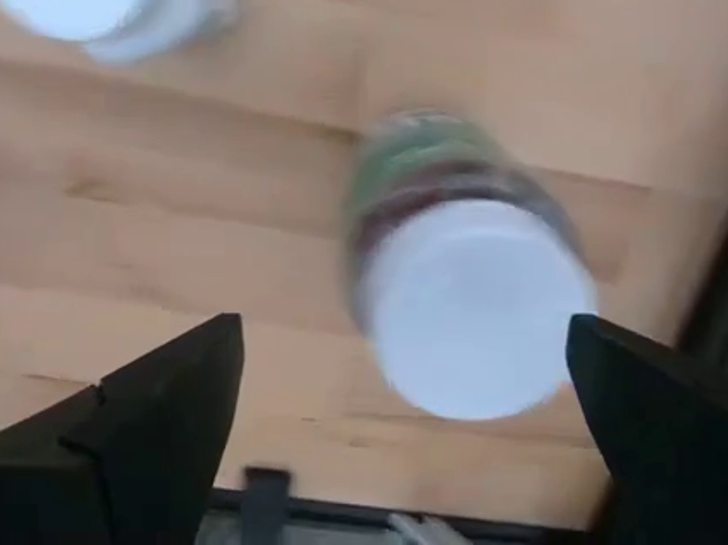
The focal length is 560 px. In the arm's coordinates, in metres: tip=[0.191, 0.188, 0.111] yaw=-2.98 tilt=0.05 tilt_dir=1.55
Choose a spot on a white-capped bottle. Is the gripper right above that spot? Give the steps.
White-capped bottle: pixel (475, 291)
Going straight down, the gripper lands at: (406, 290)
Offset right in the image ≈ 0.016 m
Offset up in the image ≈ -0.002 m
Image right, in the arm's axes = (cos(yaw), sin(yaw)) = (cos(-2.98), sin(-2.98)) = (-0.987, -0.161)
Image up, in the arm's axes = (-sin(yaw), cos(yaw)) = (0.161, -0.987)
Move = offset right · image right + offset up · image up = 0.016 · (-0.987, -0.161) + (-0.002) · (0.161, -0.987) = (-0.016, -0.001) m
Target = tip + move = (0.191, 0.188) + (-0.016, -0.001) = (0.175, 0.187) m
Distance to move = √((-0.016)² + (-0.001)²) = 0.016 m
Lined up (within 0.02 m)? 0.016 < 0.02, so yes
